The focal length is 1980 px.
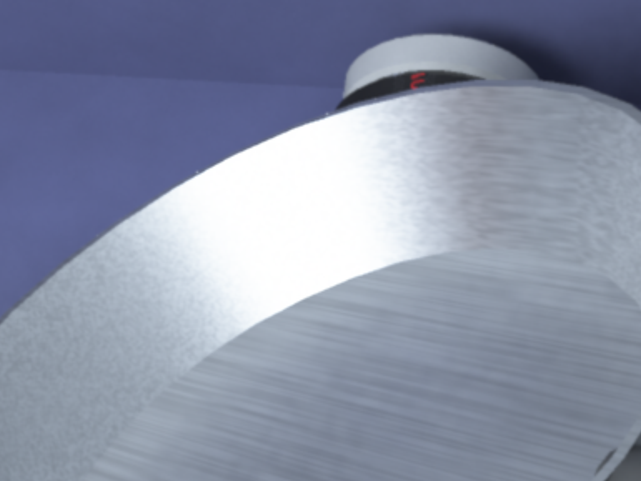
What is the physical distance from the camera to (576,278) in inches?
21.30

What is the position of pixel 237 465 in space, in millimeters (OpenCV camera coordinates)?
(-23, 62, 548)

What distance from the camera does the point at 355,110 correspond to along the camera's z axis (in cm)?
58.9

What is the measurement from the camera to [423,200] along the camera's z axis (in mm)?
583

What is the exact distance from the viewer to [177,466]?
561 millimetres

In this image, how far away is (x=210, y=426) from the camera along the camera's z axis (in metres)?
0.569

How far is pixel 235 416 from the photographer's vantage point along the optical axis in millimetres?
567

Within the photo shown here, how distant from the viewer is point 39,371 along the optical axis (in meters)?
0.586

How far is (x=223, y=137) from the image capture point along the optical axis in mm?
745

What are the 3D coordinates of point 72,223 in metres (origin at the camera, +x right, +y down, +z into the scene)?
(-0.090, -0.006, 0.732)

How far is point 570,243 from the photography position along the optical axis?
548mm
